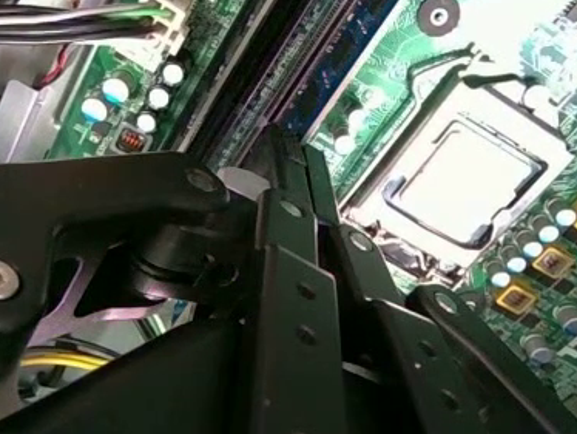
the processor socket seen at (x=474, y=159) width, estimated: 5.6 centimetres
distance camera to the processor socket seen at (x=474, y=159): 18.9 centimetres
